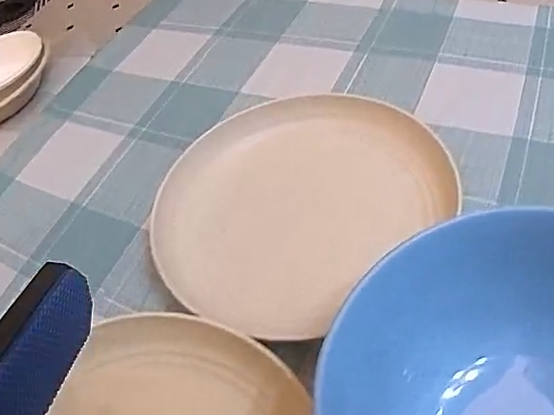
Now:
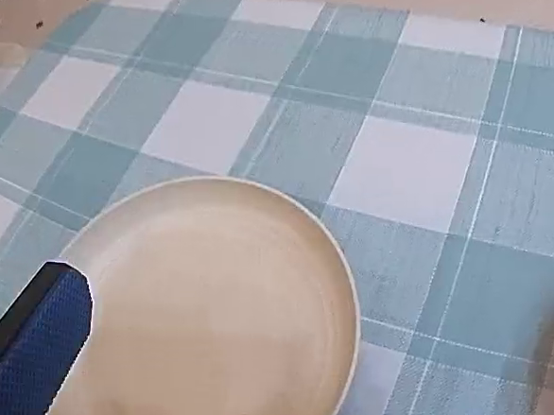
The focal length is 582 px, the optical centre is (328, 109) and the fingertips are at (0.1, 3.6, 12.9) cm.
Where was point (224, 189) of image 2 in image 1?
[330, 102]
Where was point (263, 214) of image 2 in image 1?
[366, 121]
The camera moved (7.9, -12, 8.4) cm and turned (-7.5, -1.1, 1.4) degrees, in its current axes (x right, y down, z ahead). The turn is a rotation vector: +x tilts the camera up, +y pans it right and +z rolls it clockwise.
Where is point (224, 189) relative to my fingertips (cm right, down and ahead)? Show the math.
Same point in image 1: (330, 102)
Lens distortion: small
With the camera's turn undone = (330, 102) rotated by (7.5, 1.1, -1.4) degrees = (340, 25)
Parallax in y = 25 - 189 = -164 px
Pixels from centre = 25 - 109 = -84 px
Depth = (focal length * move down - pixels from centre * move ahead) / parallax = (582 * (-12) - (-84) * 8.4) / (-164) = (-6984 - (-705.6)) / (-164) = -6278.4 / (-164) = 38.3 cm
Right of the camera = (x - centre x) * depth / focal length = (224 - 328) * 38.3 / 582 = -6.8 cm
Down from the camera = (y - centre y) * depth / focal length = (189 - 109) * 38.3 / 582 = 5.3 cm
From the fingertips = (right, down, depth) - fingertips = (-6.8, 5.3, 38.3) - (0.1, 3.6, 12.9) = (-6.9, 1.7, 25.4) cm
Would closing now pinch that exact spot? no
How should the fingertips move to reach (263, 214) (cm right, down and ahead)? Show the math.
Same point in image 1: (366, 121)
Lens distortion: small
With the camera's turn undone = (366, 121) rotated by (7.5, 1.1, -1.4) degrees = (377, 43)
Parallax in y = 43 - 214 = -171 px
Pixels from centre = 43 - 109 = -66 px
Depth = (focal length * move down - pixels from centre * move ahead) / parallax = (582 * (-12) - (-66) * 8.4) / (-171) = (-6984 - (-554.4)) / (-171) = -6429.6 / (-171) = 37.6 cm
Right of the camera = (x - centre x) * depth / focal length = (263 - 328) * 37.6 / 582 = -4.2 cm
Down from the camera = (y - centre y) * depth / focal length = (214 - 109) * 37.6 / 582 = 6.8 cm
From the fingertips = (right, down, depth) - fingertips = (-4.2, 6.8, 37.6) - (0.1, 3.6, 12.9) = (-4.3, 3.2, 24.7) cm
Would closing now pinch that exact spot? no
